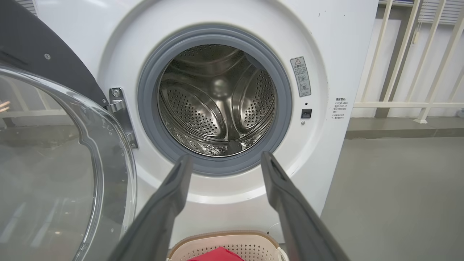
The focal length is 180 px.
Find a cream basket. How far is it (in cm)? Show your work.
Pixel: (224, 243)
Opposite edges: (174, 245), (279, 245)
Span in the image = 279 - 174 = 105 px
Real span ≈ 25.8 cm
Distance = focal length * real span / span in the image = 180 * 25.8 / 105 = 44.2 cm
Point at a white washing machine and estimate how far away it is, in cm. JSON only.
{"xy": [344, 54], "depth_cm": 31.7}
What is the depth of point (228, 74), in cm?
62.3
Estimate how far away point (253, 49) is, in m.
0.320
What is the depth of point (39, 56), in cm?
19.1
